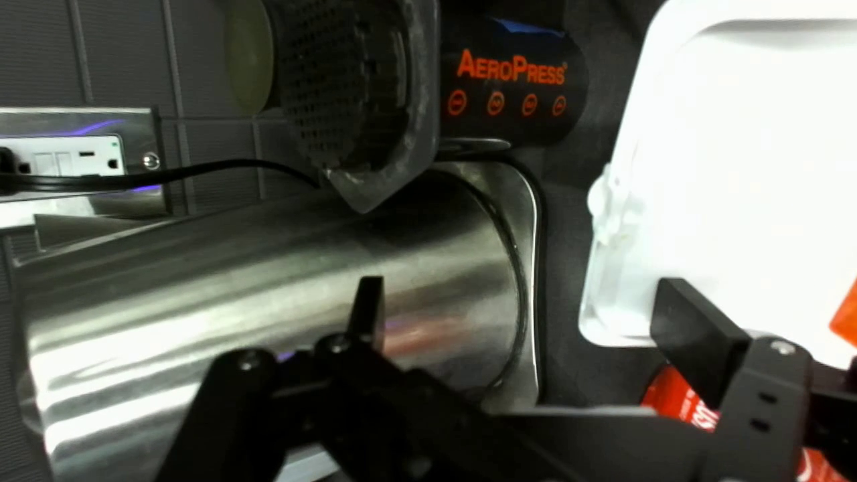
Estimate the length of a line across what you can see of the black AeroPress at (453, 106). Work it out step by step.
Physical size ≈ 17.8 cm
Endpoints: (240, 106), (583, 106)
Apparent size = 583 − 240 = 343 px
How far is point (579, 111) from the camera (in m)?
0.25
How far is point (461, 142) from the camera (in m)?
0.22
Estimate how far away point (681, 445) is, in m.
0.09
